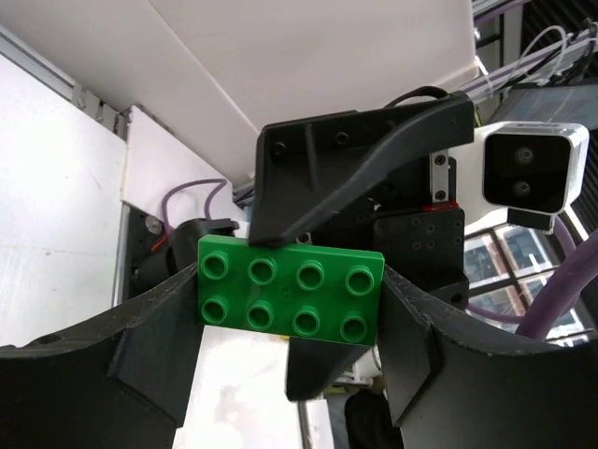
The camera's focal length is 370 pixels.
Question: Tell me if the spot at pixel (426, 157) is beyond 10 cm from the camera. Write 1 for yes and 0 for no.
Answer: 1

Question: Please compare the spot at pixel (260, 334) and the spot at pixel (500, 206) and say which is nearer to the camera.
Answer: The spot at pixel (500, 206) sits closer.

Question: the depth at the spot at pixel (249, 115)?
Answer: The spot at pixel (249, 115) sits about 68.8 cm away.

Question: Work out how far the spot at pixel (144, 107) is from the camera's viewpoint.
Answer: About 61.2 cm from the camera.

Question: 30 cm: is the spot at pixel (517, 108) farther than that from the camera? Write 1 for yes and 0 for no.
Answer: 1

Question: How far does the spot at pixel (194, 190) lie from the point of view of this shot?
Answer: It's about 68.0 cm away.

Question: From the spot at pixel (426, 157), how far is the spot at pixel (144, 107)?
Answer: They're about 55.8 cm apart.

